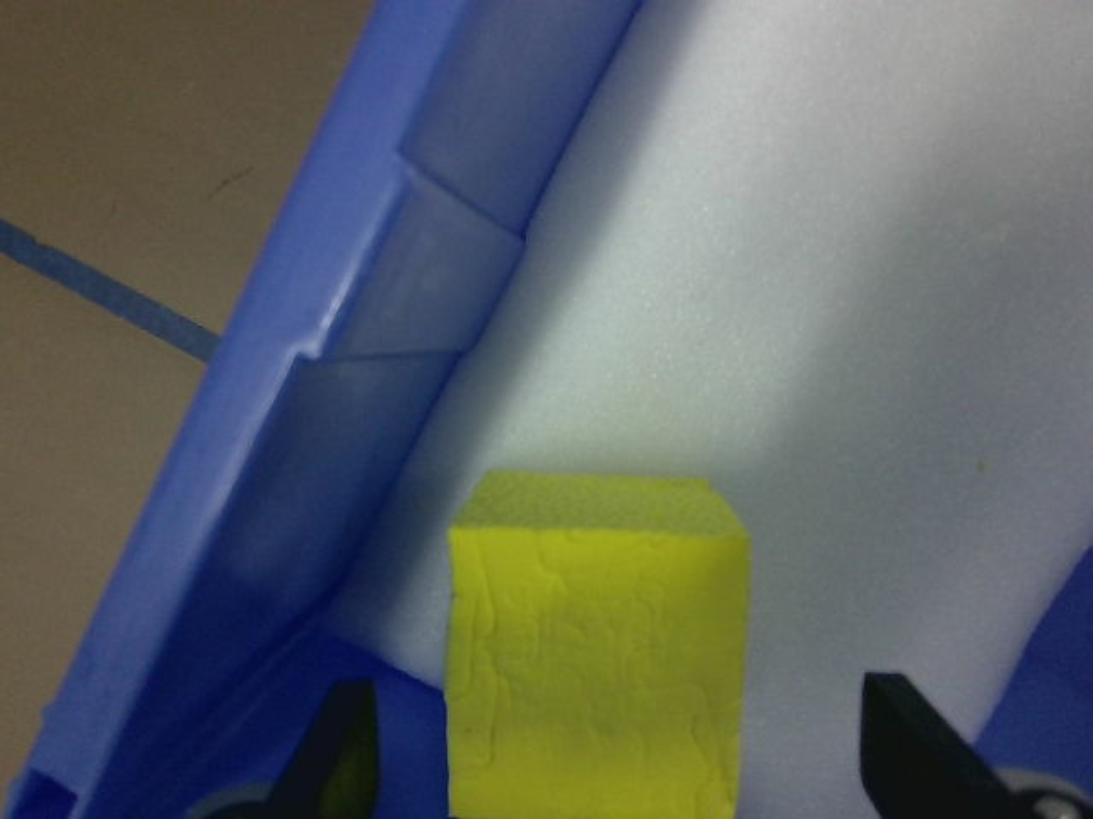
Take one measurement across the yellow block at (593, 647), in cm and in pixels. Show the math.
True size ≈ 5.7 cm
Opposite edges: (450, 644), (744, 651)
Apparent size = sqrt((744 - 450)^2 + (651 - 644)^2) = 294 px
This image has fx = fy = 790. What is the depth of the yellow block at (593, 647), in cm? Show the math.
Depth = focal length * true size / apparent size = 790 * 5.7 / 294 = 15.3 cm
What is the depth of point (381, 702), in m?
0.210
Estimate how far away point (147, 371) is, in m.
0.251
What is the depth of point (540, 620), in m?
0.154
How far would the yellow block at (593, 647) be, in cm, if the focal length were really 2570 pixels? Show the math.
Depth = focal length * true size / apparent size = 2570 * 5.7 / 294 = 49.8 cm
